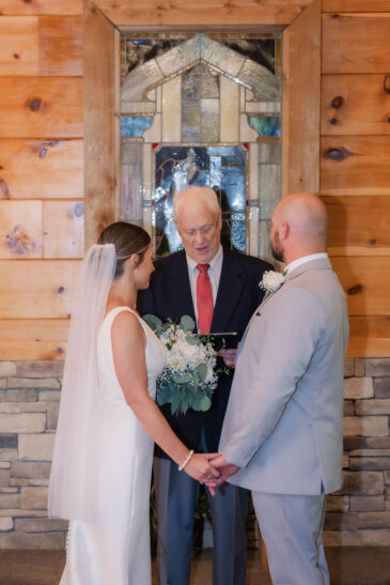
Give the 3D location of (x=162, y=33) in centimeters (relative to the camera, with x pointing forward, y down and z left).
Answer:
(518, -124, 15)

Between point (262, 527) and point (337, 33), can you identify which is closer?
point (262, 527)

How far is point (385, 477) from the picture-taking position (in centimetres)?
509

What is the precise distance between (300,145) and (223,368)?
1.32 meters

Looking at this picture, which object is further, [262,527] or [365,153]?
[365,153]

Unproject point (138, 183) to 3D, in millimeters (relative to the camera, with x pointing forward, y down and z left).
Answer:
(5230, -530, 276)

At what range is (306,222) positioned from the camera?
350 cm

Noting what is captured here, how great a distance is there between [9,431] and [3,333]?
1.54ft

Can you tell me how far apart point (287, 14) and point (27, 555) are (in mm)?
2796

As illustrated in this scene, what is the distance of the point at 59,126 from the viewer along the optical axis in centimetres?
505

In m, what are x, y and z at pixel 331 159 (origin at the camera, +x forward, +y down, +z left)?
(5.08, -0.62, -0.65)

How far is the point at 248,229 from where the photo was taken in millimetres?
5217

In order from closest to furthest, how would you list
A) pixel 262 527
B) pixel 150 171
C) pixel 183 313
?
pixel 262 527, pixel 183 313, pixel 150 171

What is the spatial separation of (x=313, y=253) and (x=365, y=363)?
1.68 meters

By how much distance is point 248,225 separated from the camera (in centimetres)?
522

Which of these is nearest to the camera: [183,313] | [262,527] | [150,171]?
[262,527]

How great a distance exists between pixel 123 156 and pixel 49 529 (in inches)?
72.5

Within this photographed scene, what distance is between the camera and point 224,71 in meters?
5.24

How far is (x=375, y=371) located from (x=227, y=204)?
3.54ft

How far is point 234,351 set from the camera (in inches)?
168

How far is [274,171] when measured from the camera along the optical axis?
17.1 ft

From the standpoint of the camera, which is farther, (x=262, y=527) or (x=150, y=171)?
(x=150, y=171)

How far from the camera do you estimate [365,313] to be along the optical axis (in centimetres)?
510
